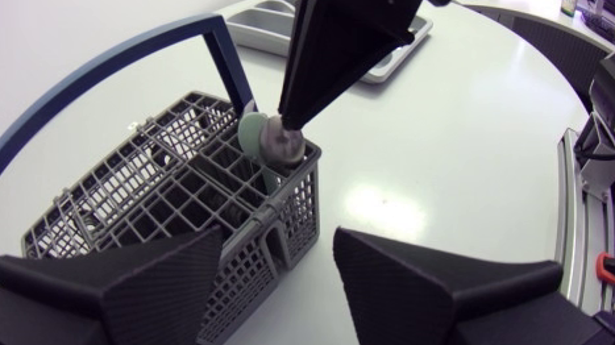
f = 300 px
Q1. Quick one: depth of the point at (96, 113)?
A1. Around 46.4 cm

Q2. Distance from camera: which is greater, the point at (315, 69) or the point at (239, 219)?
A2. The point at (239, 219)

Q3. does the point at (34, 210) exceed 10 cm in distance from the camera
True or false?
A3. True

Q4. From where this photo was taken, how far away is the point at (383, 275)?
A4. Around 6.7 cm

